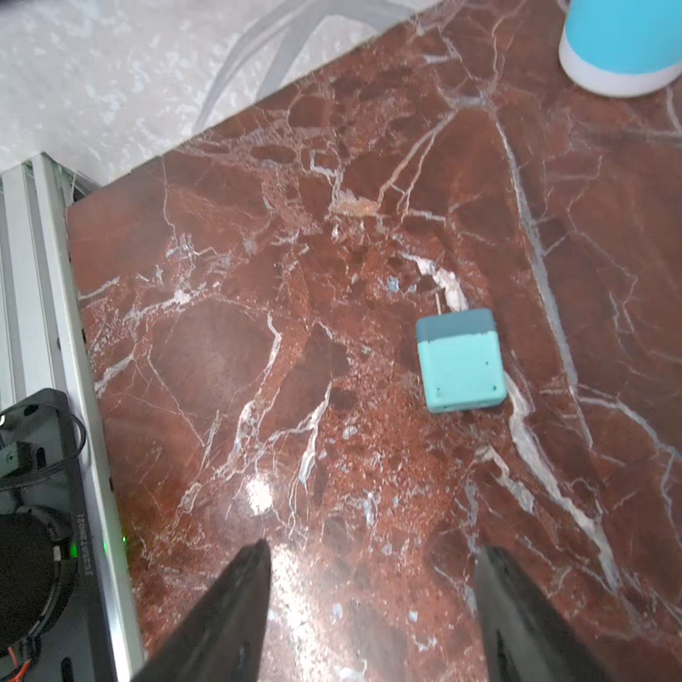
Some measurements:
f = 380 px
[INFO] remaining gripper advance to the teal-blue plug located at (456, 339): 11.5 cm
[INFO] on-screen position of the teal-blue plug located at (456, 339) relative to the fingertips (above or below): Above
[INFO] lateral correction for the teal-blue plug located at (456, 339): Right
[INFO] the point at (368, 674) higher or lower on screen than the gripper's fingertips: Lower
